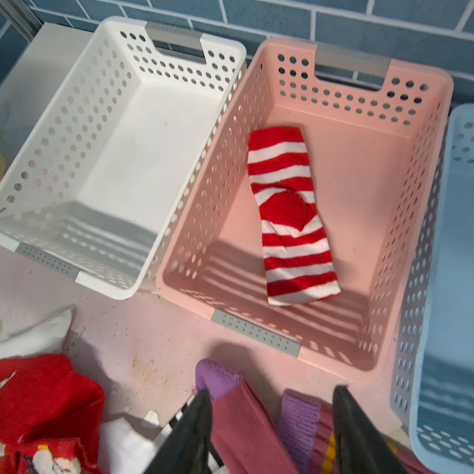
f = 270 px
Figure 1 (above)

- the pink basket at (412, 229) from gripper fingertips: 21.2cm
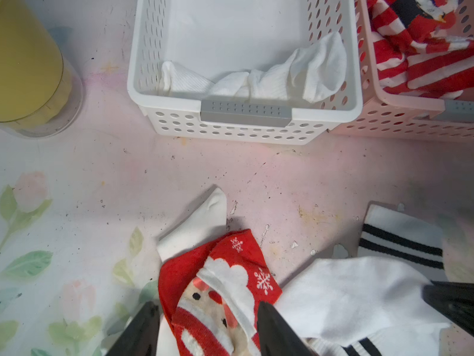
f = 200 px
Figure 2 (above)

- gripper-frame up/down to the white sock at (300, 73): 9.7cm up
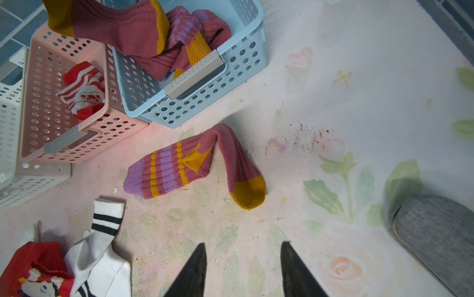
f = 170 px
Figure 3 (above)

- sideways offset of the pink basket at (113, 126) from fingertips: 22.0cm left
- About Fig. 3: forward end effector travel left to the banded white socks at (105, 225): 15.5cm
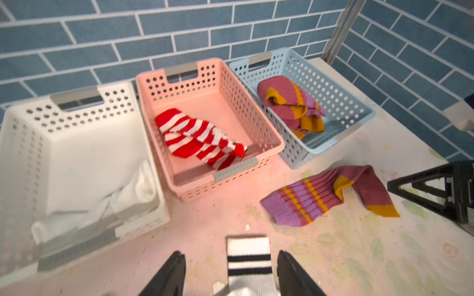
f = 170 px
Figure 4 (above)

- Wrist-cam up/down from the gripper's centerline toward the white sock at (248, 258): Down
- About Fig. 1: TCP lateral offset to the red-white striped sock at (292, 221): 3.1cm right
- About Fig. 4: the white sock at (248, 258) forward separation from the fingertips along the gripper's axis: 11.4cm
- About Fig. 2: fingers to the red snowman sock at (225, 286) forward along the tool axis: 6.8cm
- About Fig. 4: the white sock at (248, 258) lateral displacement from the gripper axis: 2.9cm right
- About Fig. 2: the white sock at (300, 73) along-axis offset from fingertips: 19.1cm
